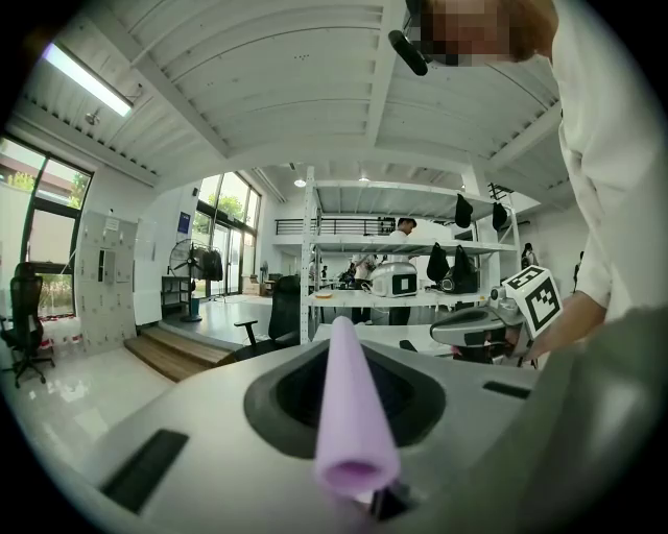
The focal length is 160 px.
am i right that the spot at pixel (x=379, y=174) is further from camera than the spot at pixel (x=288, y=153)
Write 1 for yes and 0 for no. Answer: 1
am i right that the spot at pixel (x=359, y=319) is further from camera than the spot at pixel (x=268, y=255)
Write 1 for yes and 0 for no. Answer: 0
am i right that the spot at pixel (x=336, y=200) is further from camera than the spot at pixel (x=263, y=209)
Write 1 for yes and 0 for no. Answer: 0
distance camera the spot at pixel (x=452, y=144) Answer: 1.5 metres.
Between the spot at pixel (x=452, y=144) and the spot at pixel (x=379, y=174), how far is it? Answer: They're about 4.9 metres apart.
